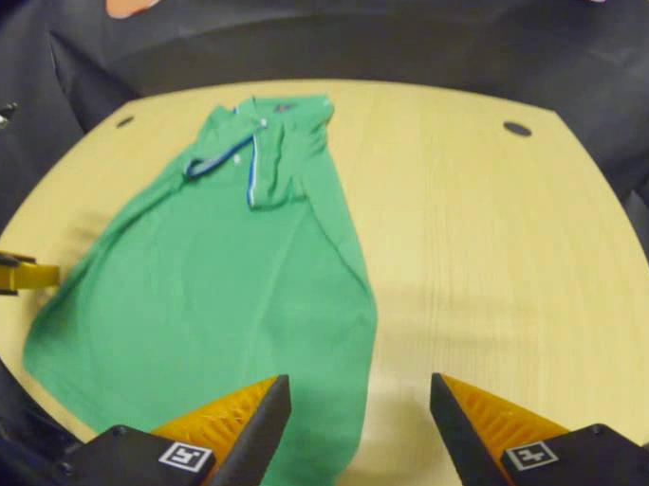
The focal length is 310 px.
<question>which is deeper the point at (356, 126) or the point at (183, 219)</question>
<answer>point at (356, 126)</answer>
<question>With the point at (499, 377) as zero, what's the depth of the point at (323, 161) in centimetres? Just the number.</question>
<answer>18.4</answer>
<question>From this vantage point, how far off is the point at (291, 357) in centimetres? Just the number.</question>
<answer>18.3</answer>
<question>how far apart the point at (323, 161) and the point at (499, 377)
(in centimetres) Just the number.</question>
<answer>29.1</answer>
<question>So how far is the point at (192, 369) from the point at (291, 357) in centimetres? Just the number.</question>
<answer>7.1</answer>
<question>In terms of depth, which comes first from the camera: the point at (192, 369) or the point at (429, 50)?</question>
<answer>point at (192, 369)</answer>
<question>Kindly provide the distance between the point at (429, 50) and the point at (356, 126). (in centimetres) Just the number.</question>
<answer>27.4</answer>
